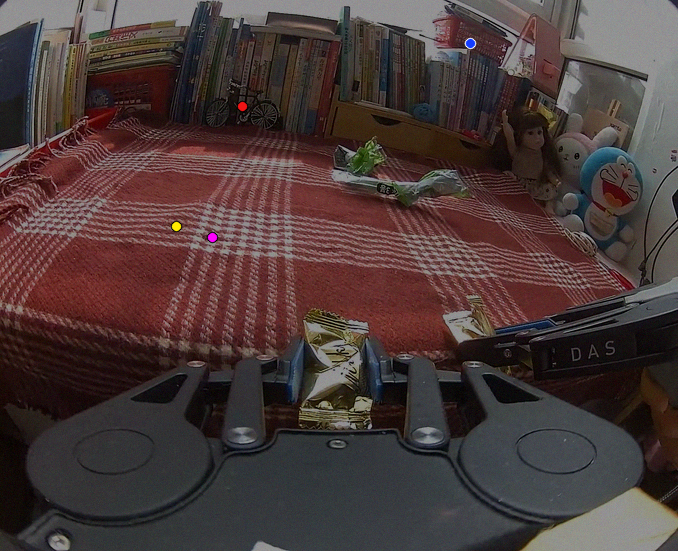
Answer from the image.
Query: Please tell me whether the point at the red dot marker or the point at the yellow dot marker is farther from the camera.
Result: point at the red dot marker
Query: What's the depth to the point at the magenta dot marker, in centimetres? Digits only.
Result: 25.3
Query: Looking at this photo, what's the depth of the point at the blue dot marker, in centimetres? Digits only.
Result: 62.6
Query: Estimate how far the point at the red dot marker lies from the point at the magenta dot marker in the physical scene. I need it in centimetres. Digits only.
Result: 51.2
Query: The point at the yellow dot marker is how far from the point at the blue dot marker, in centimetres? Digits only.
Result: 83.4
